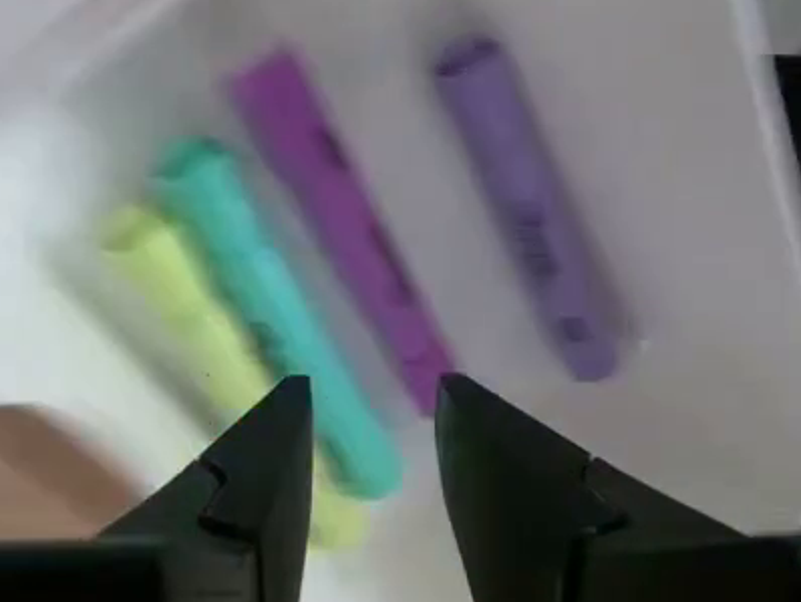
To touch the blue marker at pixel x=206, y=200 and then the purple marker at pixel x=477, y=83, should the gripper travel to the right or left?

right

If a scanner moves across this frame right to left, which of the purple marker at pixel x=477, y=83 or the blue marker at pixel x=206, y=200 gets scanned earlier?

the purple marker

